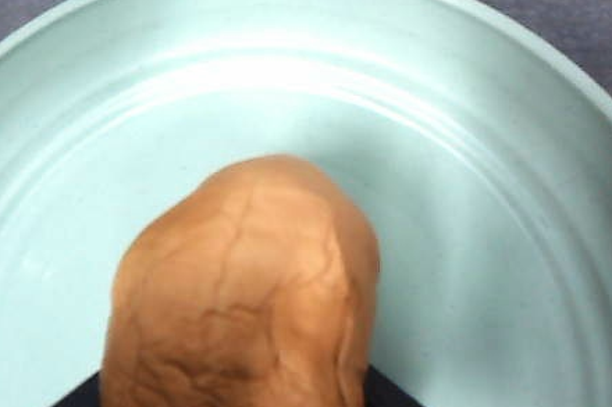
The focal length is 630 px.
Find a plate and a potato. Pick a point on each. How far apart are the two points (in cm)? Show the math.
Plate: at (505, 182), depth ~ 13.9 cm
Potato: at (237, 360), depth ~ 9.0 cm
Offset in the image plane ~ 6.7 cm
Depth offset = 13.9 - 9.0 = 4.9 cm
Straight-line distance = sqrt(offset in the image plane**2 + depth offset**2) = sqrt(6.7**2 + 4.9**2) = 8.3 cm
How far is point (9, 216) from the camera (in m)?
0.17
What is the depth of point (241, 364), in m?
0.09
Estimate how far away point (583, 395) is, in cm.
13.1
